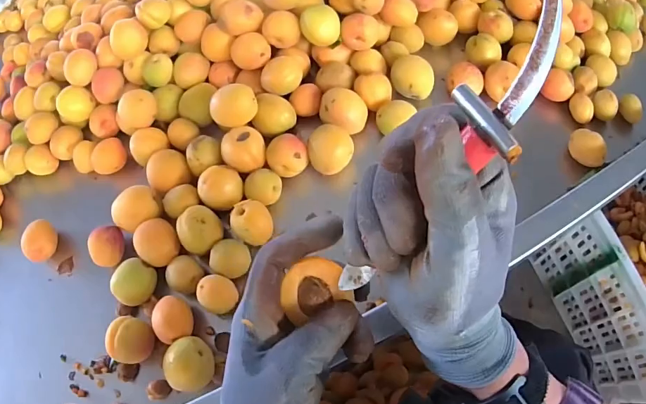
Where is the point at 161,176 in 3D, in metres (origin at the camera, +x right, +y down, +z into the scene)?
(-0.163, -0.029, 0.421)

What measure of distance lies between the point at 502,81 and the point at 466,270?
0.324m

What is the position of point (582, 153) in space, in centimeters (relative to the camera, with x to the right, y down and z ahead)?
(27.1, -6.0, 39.2)

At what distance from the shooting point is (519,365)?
8.35 inches

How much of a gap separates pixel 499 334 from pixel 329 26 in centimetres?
35.5

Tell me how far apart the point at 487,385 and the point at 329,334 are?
0.308 ft

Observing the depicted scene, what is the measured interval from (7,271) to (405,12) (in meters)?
0.573

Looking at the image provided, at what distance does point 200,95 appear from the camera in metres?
0.461

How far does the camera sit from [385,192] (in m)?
0.194

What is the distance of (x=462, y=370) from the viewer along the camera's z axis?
20.8 cm

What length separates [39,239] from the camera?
411mm

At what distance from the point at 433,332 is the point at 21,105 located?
58.5 centimetres

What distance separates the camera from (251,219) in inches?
15.00

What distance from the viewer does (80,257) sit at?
1.431 ft

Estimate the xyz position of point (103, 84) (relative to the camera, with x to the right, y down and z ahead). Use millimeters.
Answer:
(-259, -152, 463)

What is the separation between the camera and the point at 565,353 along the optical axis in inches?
11.73

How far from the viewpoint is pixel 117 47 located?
0.435 meters
